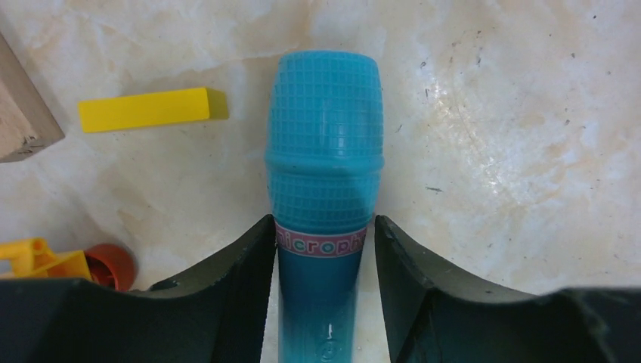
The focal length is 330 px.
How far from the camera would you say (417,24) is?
0.459ft

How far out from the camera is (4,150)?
0.442 feet

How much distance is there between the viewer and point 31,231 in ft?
0.509

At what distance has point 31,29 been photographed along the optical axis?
0.460ft

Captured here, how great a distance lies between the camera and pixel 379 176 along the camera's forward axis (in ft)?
0.405

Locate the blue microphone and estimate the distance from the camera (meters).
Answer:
(326, 144), 0.105 meters

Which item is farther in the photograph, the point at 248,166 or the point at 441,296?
the point at 248,166

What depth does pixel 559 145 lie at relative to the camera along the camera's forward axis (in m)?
0.148

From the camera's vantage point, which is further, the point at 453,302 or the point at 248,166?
the point at 248,166

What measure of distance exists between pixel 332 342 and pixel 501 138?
0.379 feet

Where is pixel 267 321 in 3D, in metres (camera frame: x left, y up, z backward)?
(0.029, -0.070, -0.163)

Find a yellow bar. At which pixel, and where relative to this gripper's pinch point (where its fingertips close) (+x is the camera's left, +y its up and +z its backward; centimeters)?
(147,110), offset (6.7, 4.6, 2.7)

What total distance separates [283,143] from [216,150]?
5.3cm

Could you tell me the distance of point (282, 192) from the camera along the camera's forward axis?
4.48 inches

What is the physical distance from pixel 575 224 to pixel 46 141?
246mm

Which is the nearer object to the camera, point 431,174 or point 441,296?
point 441,296

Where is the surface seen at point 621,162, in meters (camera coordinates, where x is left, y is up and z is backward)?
(-0.137, 0.009, -0.150)

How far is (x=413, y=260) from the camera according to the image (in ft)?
0.306

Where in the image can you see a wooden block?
(22,113)

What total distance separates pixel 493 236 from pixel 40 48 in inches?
8.76
